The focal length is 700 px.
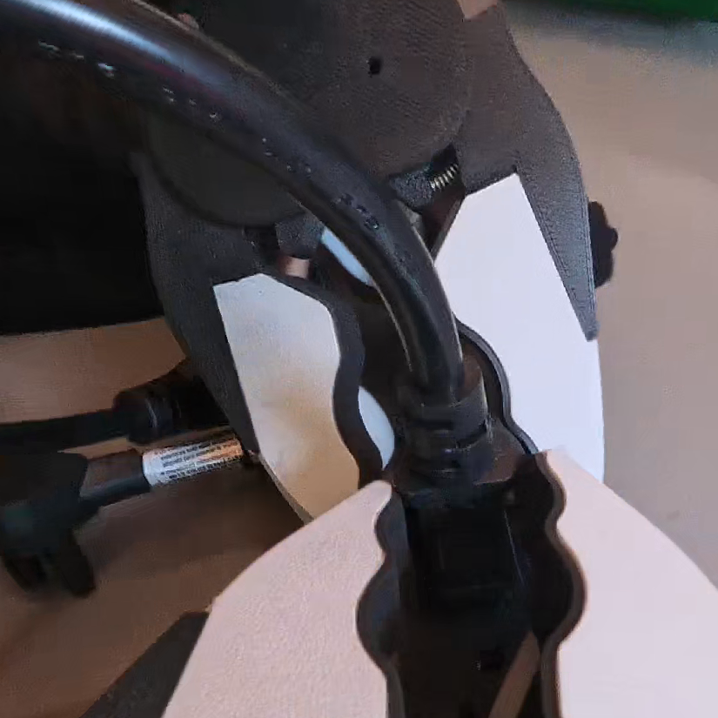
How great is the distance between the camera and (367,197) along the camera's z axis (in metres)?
0.095

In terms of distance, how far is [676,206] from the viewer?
256mm

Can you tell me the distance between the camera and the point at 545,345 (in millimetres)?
161

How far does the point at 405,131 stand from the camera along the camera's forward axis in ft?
0.535

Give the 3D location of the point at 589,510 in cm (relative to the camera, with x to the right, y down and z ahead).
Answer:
(3.7, 2.4, 10.2)

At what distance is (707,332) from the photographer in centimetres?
20.9

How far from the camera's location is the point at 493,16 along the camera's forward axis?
16.5cm

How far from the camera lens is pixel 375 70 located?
166 millimetres

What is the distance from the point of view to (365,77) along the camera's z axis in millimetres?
165

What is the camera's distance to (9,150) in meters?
0.344

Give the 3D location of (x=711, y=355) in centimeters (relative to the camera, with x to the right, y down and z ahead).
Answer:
(10.9, 0.0, 20.2)
